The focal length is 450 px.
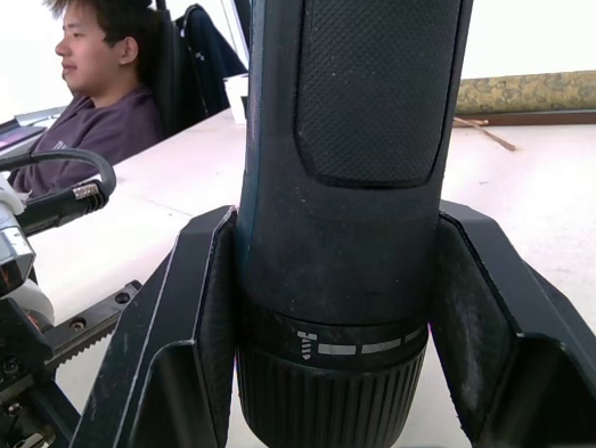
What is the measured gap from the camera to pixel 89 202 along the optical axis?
136 millimetres

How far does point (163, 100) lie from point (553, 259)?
0.85 metres

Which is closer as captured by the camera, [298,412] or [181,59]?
[298,412]

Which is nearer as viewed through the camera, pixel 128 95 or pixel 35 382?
pixel 35 382

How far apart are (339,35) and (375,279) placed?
0.04 metres

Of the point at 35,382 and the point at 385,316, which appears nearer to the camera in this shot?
the point at 385,316

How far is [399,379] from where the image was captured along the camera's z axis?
0.268 feet

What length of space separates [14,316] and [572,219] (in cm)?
34.9

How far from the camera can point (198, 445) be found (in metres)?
0.07

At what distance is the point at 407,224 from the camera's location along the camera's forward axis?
0.240 feet

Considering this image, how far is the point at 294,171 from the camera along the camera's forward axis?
0.228ft

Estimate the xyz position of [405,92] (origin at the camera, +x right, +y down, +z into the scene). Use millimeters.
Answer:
(16, -19, 66)

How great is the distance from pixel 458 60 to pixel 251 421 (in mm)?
77

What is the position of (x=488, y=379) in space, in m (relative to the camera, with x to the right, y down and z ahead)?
(0.027, 0.022, 0.065)

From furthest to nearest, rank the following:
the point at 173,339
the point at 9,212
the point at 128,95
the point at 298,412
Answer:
1. the point at 128,95
2. the point at 9,212
3. the point at 298,412
4. the point at 173,339

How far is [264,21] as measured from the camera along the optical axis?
0.07 metres

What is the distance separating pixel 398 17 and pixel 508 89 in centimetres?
53.2

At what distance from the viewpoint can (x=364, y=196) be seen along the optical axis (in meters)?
0.07

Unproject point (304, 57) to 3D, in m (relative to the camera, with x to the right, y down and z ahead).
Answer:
(0.001, -0.024, 0.065)

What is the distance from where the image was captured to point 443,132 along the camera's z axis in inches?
2.90

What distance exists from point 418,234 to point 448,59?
0.03 m

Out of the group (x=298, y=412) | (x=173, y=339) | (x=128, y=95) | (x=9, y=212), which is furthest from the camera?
(x=128, y=95)

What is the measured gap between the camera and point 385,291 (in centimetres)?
7.5
